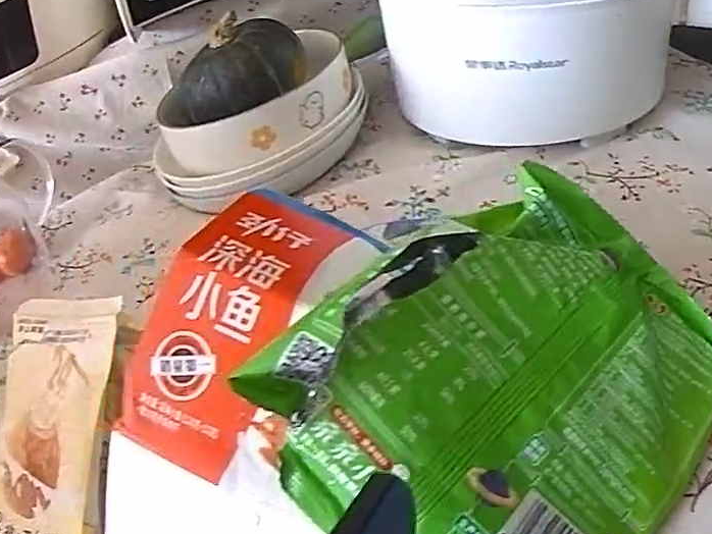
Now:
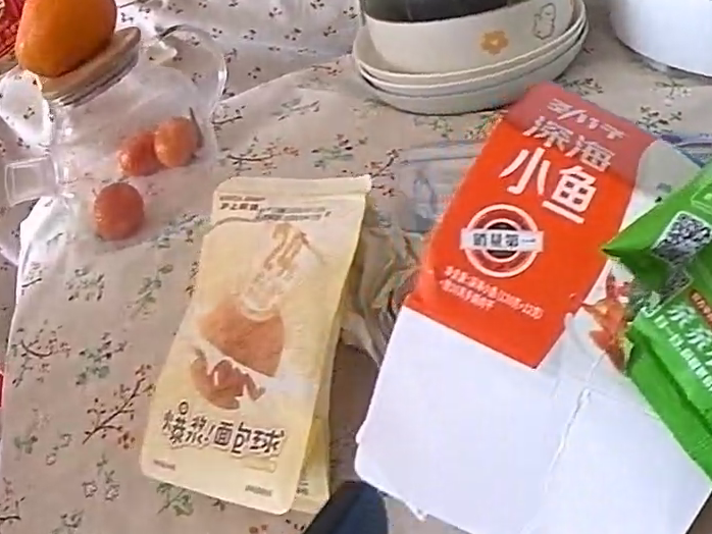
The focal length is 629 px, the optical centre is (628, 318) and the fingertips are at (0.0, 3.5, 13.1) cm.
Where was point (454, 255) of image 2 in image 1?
[146, 382]
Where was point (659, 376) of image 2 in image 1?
[315, 490]
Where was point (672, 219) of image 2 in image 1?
[292, 341]
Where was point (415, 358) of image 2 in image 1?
[129, 476]
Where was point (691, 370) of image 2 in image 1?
[340, 485]
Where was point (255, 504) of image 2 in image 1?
out of view
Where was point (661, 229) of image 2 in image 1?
[281, 353]
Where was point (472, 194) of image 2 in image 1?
[158, 323]
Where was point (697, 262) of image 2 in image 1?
[334, 377]
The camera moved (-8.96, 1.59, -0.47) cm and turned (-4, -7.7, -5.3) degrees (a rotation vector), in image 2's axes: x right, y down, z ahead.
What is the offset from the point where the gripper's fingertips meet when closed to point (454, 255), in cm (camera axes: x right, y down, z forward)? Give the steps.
Match in image 1: (146, 382)
Lens distortion: too large to triangulate
Estimated depth: about 20.1 cm
Right of the camera: about -5.7 cm
Down from the camera: about -2.1 cm
From the fingertips = (right, down, depth) - fingertips = (-5.7, -2.1, 20.1) - (0.0, 3.5, 13.1) = (-5.7, -5.6, 7.0) cm
Between the fingers? no
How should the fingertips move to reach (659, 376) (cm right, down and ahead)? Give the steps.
Match in image 1: (315, 490)
Lens distortion: too large to triangulate
Estimated depth: about 19.7 cm
Right of the camera = (x - centre x) * depth / focal length = (659 - 628) * 19.7 / 629 = 1.0 cm
Down from the camera = (y - centre y) * depth / focal length = (376 - 318) * 19.7 / 629 = 1.8 cm
From the fingertips = (right, down, depth) - fingertips = (1.0, 1.8, 19.7) - (0.0, 3.5, 13.1) = (1.0, -1.7, 6.6) cm
Between the fingers? no
